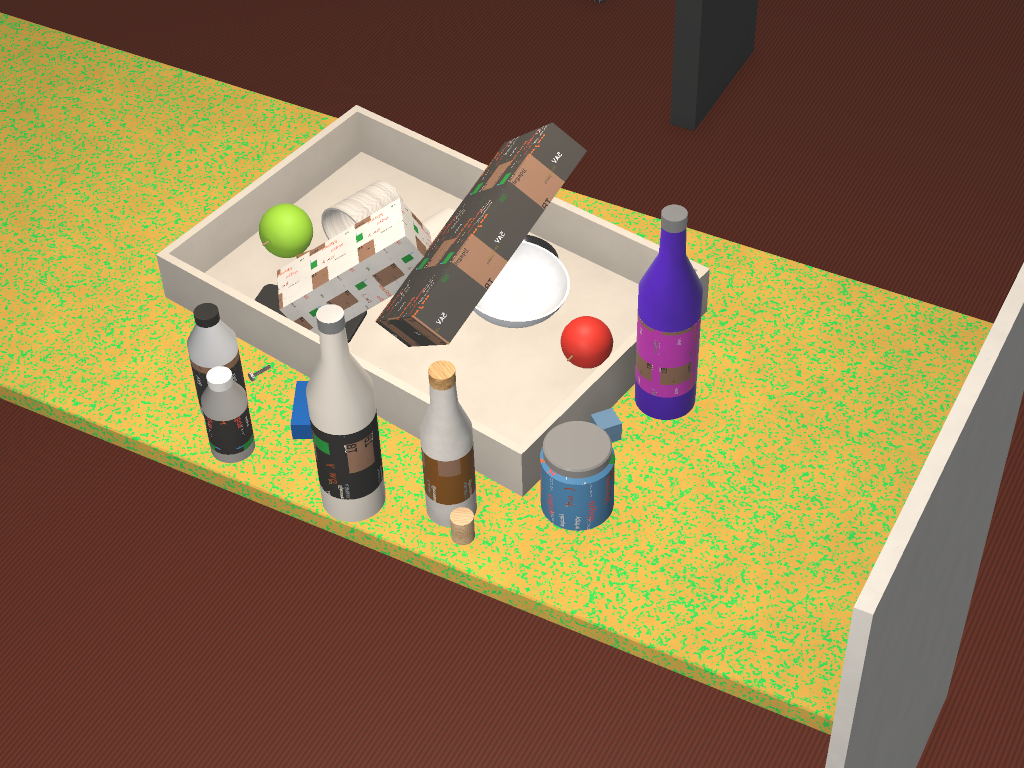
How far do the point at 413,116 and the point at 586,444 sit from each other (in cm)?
208.8

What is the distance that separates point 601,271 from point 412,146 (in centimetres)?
33.7

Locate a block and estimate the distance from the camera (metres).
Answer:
(608, 423), 2.207 metres

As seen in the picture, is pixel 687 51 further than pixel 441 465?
Yes

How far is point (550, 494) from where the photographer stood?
2.094 meters

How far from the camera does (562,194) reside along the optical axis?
100.82 inches

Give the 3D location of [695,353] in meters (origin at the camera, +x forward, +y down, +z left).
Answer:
(2.191, -0.037, -0.221)

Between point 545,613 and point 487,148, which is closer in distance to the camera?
point 545,613

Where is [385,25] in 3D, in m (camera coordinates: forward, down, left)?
(4.285, -0.846, 0.299)

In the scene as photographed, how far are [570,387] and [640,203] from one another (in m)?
1.575

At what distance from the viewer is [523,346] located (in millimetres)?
2342

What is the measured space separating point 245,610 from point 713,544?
1202mm

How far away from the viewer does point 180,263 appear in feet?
7.753

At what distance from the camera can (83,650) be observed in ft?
9.920

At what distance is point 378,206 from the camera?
2.440 m

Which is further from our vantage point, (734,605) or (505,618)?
(505,618)

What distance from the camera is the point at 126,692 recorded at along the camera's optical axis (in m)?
2.962

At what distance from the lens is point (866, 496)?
215.3 cm
